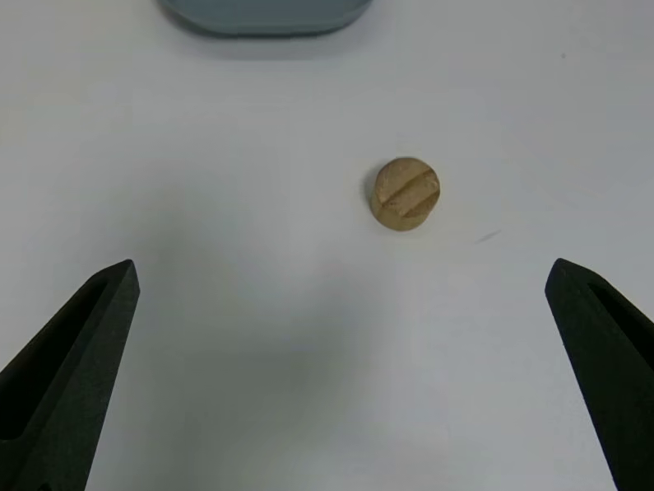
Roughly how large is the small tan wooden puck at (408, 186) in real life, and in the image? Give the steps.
Actual span ≈ 3.5 cm
Endpoints: (383, 224), (424, 163)
Span in pixels = √((424 − 383)² + (224 − 163)²) = 73 px
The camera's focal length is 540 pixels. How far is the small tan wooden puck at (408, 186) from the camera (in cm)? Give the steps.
Distance from the camera = focal length × actual span ÷ span in pixels = 540 × 3.5 ÷ 73 = 25.9 cm
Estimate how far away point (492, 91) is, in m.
0.288
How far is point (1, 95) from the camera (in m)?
0.293
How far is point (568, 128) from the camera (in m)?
0.283
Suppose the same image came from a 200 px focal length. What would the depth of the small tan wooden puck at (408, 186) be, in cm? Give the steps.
Distance from the camera = focal length × actual span ÷ span in pixels = 200 × 3.5 ÷ 73 = 9.6 cm
